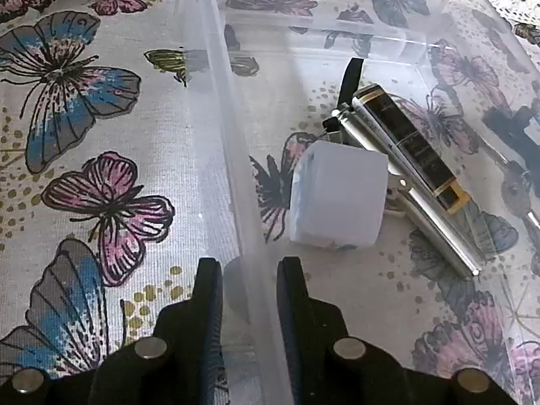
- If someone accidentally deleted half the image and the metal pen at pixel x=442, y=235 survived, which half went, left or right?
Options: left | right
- left
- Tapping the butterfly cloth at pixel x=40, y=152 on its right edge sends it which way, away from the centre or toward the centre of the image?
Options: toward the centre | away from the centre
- away from the centre
